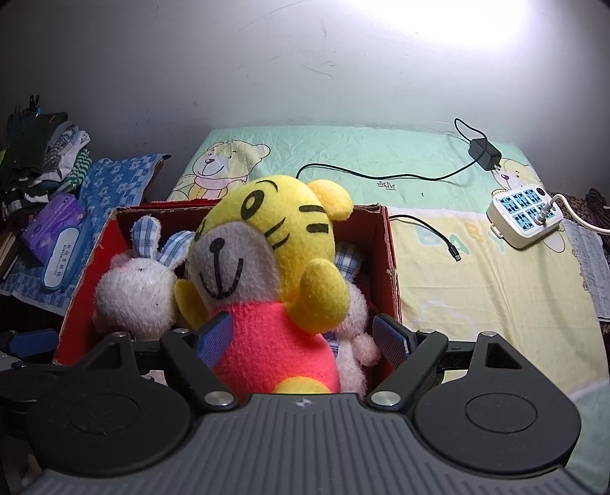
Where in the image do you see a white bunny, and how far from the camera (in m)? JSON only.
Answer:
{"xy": [134, 293], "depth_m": 0.179}

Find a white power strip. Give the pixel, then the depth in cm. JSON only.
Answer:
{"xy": [526, 213], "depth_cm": 36.5}

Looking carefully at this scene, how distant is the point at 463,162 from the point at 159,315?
1.888 feet

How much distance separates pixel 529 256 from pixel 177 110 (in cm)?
77.8

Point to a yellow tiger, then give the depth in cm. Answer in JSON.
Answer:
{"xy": [267, 236], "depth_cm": 16.0}

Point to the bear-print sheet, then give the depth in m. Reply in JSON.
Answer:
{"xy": [458, 274], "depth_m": 0.346}

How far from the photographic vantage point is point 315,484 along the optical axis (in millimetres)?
33

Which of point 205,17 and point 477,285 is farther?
point 205,17

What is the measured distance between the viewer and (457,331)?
29.8cm

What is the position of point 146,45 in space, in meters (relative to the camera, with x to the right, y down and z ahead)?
(-0.346, -0.438, 0.427)

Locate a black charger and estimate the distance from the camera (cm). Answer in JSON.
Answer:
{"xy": [484, 152], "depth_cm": 46.7}

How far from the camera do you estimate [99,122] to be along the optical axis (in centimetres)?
57.9

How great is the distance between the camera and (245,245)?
164 millimetres

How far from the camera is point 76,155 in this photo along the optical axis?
0.486m

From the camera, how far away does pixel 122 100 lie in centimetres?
53.4

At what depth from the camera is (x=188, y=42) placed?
1.430 feet

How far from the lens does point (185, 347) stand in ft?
0.260

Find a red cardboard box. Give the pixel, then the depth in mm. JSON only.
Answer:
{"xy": [393, 267], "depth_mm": 209}

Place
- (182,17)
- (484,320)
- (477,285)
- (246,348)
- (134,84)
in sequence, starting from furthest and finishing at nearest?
(134,84), (182,17), (477,285), (484,320), (246,348)

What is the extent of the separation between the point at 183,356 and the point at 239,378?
9.0 centimetres

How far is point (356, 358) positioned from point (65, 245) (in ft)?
1.884

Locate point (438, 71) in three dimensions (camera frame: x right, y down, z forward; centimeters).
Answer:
(27.1, -35.6, 45.0)

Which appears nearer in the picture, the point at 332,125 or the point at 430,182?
the point at 430,182
